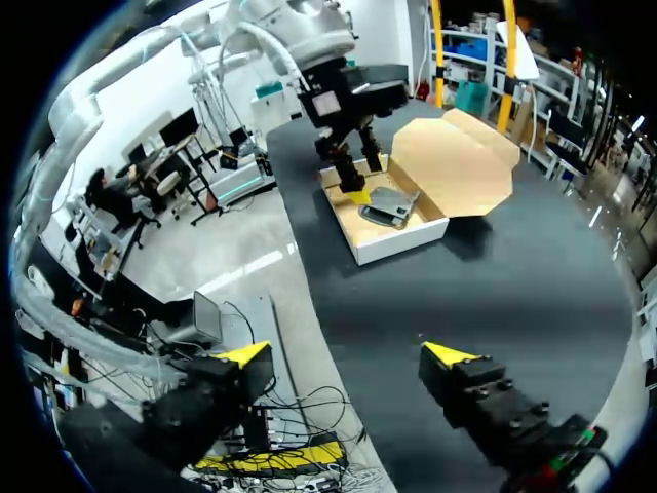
**Depth to the spot at (232, 261), please. [inches]**
It's roughly 53.1 inches from the lens.

**What's the camera's distance to the spot at (385, 174) (inches)?**
Maybe 16.0 inches.

**Checking: how far is the spot at (327, 448) from my camera right now (inches)?**
Around 26.3 inches.

**Where along the depth axis is the spot at (242, 319), counting from the camera (inches)?**
Approximately 39.2 inches.

**Estimate the camera's range to the spot at (441, 387). [inches]**
I'd say 3.0 inches.

**Along the viewing direction, how far away is the spot at (225, 206) (inches)?**
The spot at (225, 206) sits about 65.2 inches away.

**What distance separates the spot at (271, 292) from the camera (inches)?**
It's about 46.1 inches away.

